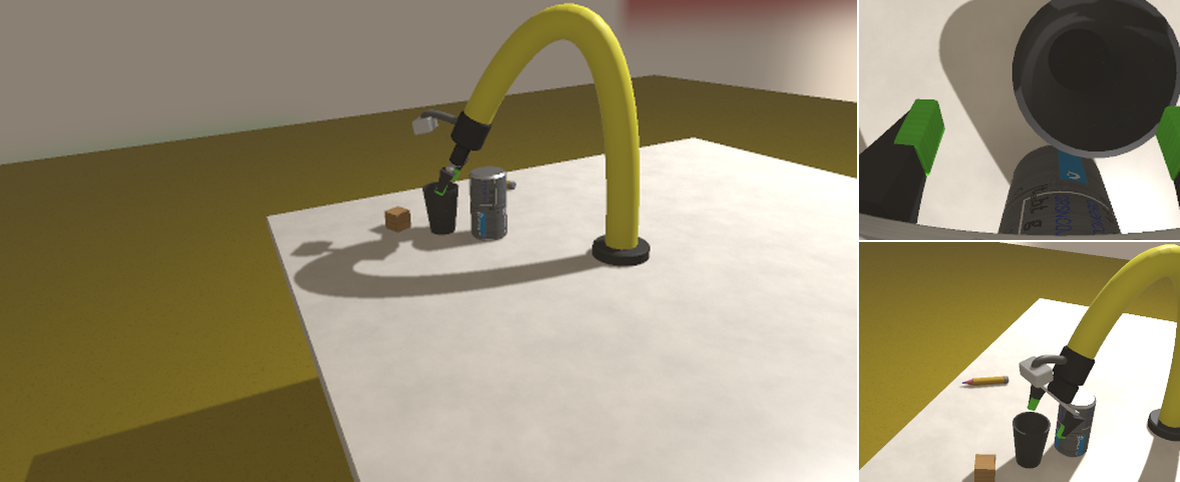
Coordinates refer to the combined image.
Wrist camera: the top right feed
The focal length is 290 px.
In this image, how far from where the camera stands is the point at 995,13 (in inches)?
7.23

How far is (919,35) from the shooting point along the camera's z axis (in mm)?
193

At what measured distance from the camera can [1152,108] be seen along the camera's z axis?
11.5 cm

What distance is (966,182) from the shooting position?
0.221m

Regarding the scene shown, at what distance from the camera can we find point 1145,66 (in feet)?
0.422

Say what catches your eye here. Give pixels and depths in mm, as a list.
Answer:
- cup (1096,72): 184 mm

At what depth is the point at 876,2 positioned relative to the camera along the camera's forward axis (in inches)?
7.45

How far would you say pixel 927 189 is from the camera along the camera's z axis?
0.227 m

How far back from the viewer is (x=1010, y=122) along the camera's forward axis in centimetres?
20.4
